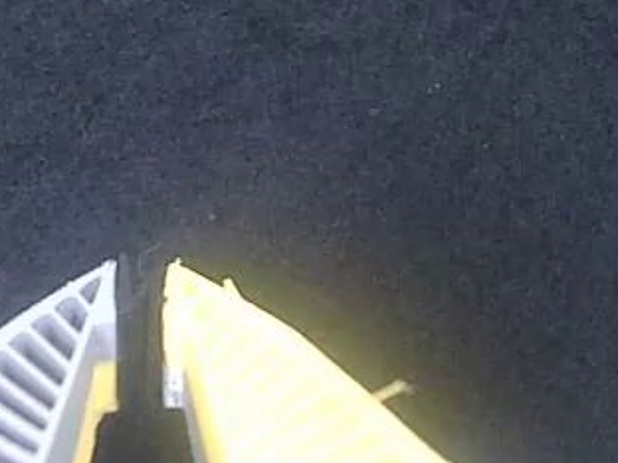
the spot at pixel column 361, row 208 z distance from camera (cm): 17
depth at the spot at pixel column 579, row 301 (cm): 18
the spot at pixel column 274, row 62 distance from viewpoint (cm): 16
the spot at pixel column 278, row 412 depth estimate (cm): 10
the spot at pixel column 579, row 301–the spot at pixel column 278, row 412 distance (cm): 10
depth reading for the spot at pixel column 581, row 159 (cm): 18
